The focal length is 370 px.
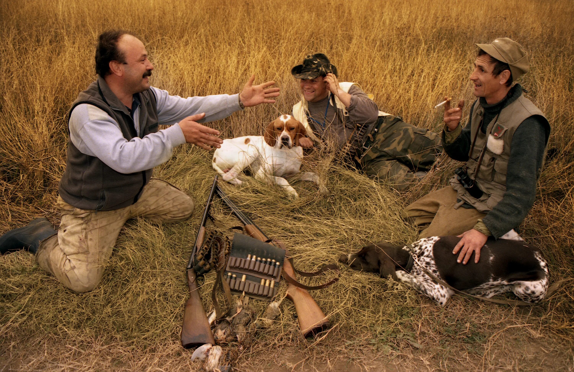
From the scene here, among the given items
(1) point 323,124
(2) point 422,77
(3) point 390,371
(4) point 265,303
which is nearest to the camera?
(3) point 390,371

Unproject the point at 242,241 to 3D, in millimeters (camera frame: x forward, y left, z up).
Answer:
(2996, 360, -449)

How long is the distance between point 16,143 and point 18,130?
7.8 inches

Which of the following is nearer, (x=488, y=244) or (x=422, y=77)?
(x=488, y=244)

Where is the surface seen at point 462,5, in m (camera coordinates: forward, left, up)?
(9.62, -4.61, 4.72)

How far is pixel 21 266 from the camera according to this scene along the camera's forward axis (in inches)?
119

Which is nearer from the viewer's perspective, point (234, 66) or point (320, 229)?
point (320, 229)

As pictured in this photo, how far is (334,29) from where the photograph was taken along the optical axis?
7672 millimetres

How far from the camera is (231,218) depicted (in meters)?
3.73

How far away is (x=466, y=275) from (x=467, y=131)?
1.28 m

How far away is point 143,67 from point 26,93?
122 inches

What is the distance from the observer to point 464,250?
280 cm

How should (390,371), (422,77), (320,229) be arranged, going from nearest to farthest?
(390,371) → (320,229) → (422,77)

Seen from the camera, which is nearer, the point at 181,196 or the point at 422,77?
the point at 181,196

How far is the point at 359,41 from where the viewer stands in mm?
6715

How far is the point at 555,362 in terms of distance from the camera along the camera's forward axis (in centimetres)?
246

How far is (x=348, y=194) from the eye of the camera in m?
3.91

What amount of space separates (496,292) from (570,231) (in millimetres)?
911

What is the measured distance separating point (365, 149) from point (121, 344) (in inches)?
124

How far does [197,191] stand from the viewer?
413cm

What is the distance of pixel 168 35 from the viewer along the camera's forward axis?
6.85m

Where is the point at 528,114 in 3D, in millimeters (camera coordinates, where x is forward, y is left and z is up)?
(2646, -1742, 512)

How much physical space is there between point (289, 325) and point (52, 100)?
4.20m
